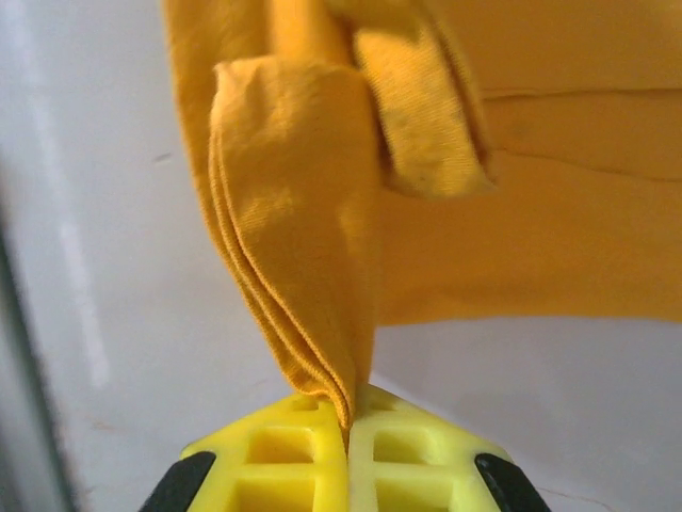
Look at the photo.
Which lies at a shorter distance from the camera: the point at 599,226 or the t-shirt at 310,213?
t-shirt at 310,213

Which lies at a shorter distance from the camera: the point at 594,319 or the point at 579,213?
point at 579,213

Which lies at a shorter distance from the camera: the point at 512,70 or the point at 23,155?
point at 23,155

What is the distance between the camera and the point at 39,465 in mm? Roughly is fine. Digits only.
161

